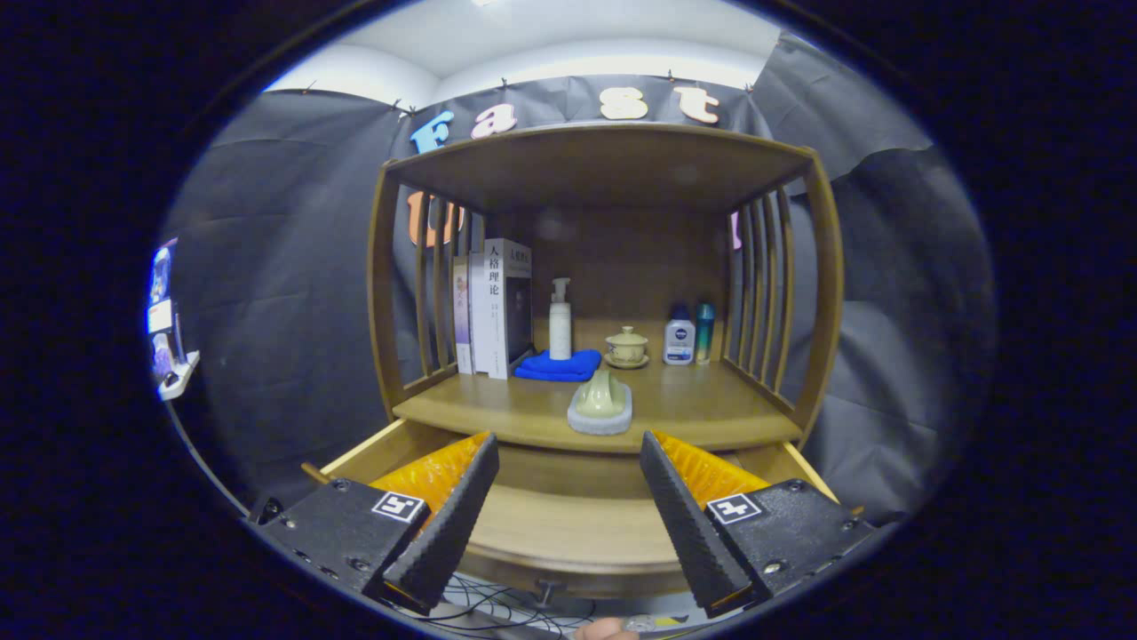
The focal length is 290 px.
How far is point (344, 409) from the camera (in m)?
0.824
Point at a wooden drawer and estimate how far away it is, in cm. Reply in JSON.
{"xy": [570, 530], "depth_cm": 24.6}
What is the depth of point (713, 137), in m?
0.219
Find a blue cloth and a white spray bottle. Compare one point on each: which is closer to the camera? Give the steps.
Blue cloth: pixel (574, 370), depth ≈ 47.8 cm
White spray bottle: pixel (558, 309), depth ≈ 56.5 cm
Comparison: 47.8 < 56.5
Closer to the camera: blue cloth
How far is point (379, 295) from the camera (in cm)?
30.2
